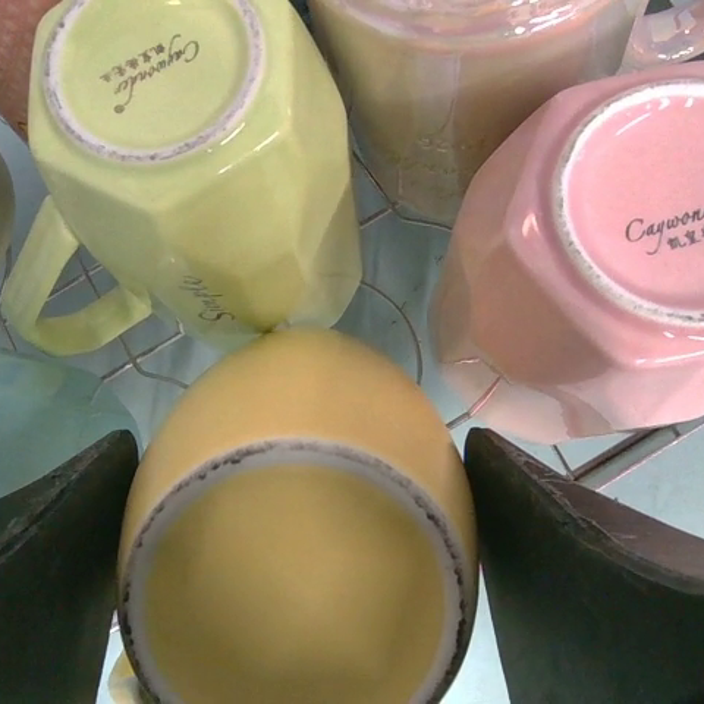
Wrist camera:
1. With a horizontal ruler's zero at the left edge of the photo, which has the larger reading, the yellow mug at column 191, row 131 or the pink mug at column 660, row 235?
The pink mug
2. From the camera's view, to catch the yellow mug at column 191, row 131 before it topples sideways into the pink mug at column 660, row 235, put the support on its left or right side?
Right
